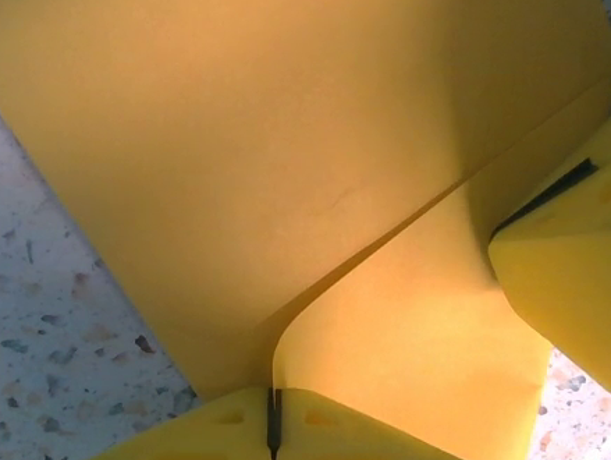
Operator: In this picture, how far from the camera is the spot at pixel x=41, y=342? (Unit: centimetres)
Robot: 8.4
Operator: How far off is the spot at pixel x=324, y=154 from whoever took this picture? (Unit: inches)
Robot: 3.5
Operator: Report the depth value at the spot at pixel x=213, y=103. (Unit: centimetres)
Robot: 8.4
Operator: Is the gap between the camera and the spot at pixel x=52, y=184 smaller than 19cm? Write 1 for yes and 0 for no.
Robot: 1
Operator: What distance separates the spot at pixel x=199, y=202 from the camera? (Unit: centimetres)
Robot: 8.6
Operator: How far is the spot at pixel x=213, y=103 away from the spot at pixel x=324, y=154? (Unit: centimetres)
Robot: 2.0
